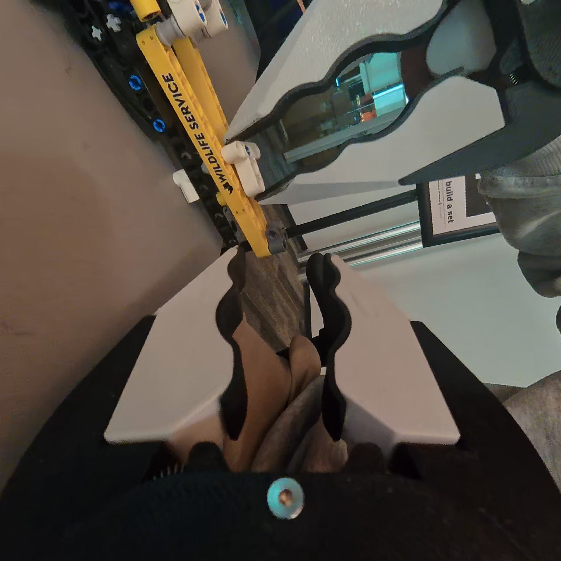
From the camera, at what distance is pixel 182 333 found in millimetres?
89

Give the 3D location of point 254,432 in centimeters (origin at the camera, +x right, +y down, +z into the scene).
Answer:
(-1.7, 10.4, 21.3)

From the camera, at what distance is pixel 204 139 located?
0.131 m

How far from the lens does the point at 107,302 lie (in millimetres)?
102

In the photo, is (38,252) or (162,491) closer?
(162,491)

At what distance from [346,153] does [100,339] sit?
11.2 centimetres

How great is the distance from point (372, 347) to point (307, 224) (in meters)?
0.653

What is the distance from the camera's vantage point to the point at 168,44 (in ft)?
0.374

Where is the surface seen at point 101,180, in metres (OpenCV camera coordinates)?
(-0.062, -0.035, 0.112)

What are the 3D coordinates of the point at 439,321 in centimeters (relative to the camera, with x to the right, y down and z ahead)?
(121.3, 31.4, 232.9)

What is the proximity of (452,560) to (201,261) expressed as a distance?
5.64 inches

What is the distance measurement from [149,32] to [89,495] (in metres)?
0.132

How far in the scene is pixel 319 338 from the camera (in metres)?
0.463

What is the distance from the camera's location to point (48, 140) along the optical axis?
0.097m

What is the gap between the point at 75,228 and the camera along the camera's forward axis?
98 mm

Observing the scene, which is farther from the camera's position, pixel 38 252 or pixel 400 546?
pixel 38 252

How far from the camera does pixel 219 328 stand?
0.295 ft

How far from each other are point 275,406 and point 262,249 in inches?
6.10

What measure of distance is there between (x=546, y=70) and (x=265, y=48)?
5.621 feet

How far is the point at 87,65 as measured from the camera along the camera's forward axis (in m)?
0.120
